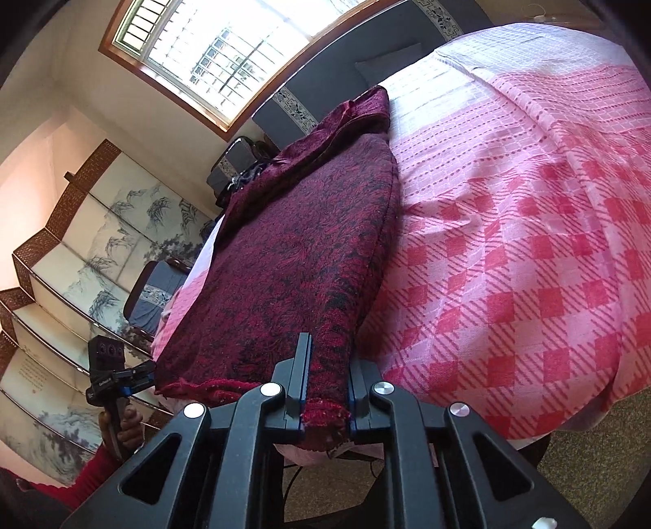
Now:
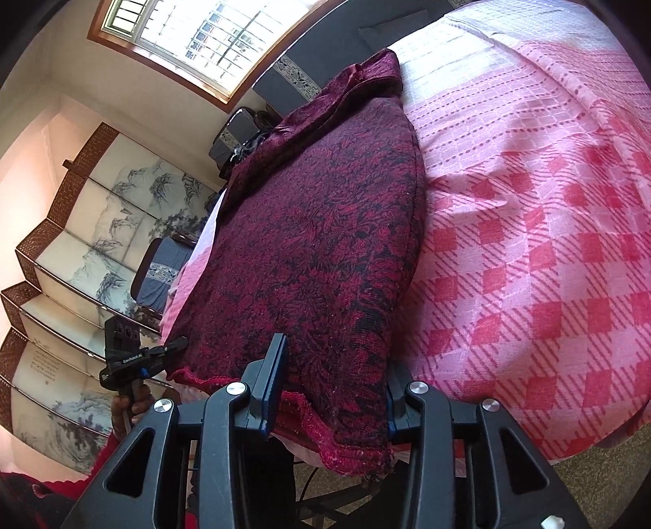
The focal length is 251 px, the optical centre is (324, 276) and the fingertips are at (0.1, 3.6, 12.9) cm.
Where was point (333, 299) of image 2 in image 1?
[314, 299]
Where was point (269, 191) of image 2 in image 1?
[265, 218]
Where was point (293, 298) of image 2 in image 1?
[287, 309]
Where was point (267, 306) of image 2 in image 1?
[263, 318]
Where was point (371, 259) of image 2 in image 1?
[342, 259]
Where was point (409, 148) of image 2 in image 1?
[387, 177]
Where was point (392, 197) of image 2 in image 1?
[365, 215]
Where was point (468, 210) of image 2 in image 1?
[437, 230]
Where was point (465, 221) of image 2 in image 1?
[434, 239]
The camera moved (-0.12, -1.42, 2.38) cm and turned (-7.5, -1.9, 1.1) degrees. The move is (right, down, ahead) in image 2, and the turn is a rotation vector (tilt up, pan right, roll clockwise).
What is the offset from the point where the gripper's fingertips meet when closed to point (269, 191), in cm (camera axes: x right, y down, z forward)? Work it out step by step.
Match in image 1: (265, 218)
Lens distortion: small
With the camera's turn undone = (265, 218) rotated by (7.5, 1.9, -1.1) degrees = (270, 184)
Parallax in y = 184 - 191 = -7 px, too small to triangulate
Depth by eye: about 33.3 cm
Right of the camera: about -7.8 cm
Down from the camera: about -12.0 cm
From the fingertips = (right, down, depth) - fingertips = (-7.8, -12.0, 33.3) - (0.1, 3.6, 12.9) = (-7.9, -15.6, 20.4) cm
Is that point where the fingertips would close? no
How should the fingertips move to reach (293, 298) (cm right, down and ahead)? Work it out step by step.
Match in image 1: (287, 309)
Lens distortion: small
With the camera's turn undone = (287, 309) rotated by (7.5, 1.9, -1.1) degrees = (296, 276)
Parallax in y = 276 - 298 = -22 px
Pixels from centre = 276 - 276 = 0 px
Depth = (focal length * move down - pixels from centre * move ahead) / parallax = (251 * (-1.42) - 0 * 2.38) / (-22) = (-356.42 - 0) / (-22) = -356.42 / (-22) = 16.2 cm
Right of the camera = (x - centre x) * depth / focal length = (293 - 324) * 16.2 / 251 = -2.0 cm
Down from the camera = (y - centre y) * depth / focal length = (298 - 276) * 16.2 / 251 = 1.4 cm
From the fingertips = (right, down, depth) - fingertips = (-2.0, 1.4, 16.2) - (0.1, 3.6, 12.9) = (-2.1, -2.2, 3.3) cm
Is that point where the fingertips would close? no
